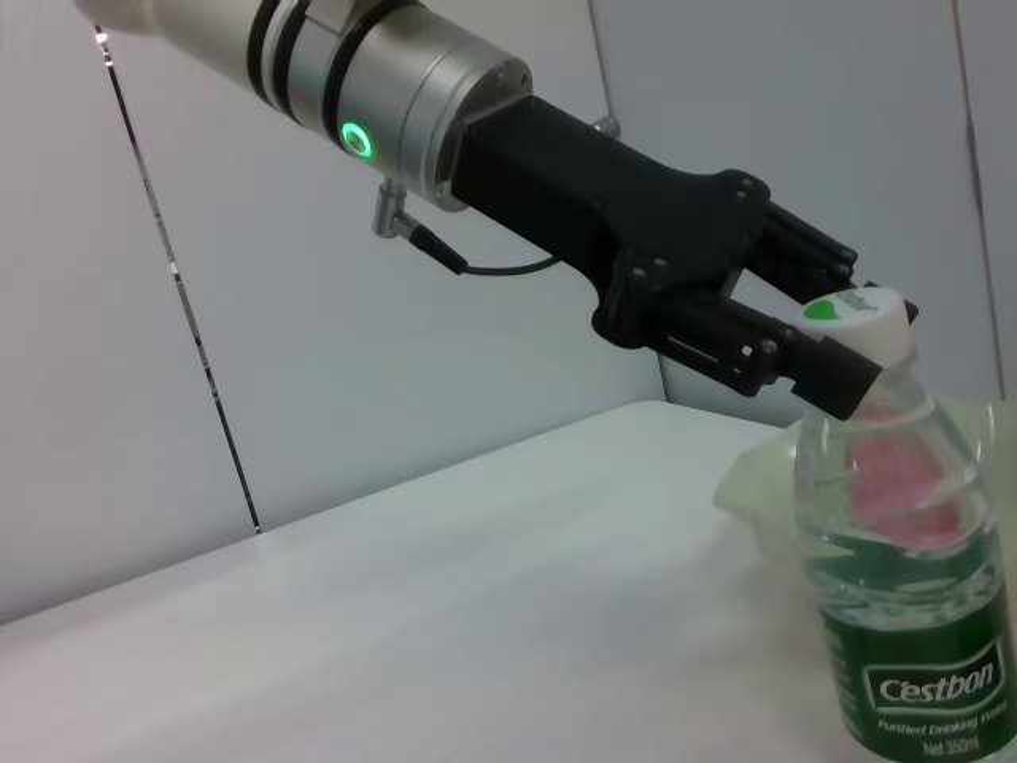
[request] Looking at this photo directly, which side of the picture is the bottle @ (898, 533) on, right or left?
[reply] Right.
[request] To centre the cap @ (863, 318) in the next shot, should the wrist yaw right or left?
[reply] Right.
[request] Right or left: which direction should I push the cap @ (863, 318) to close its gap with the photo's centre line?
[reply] Left.
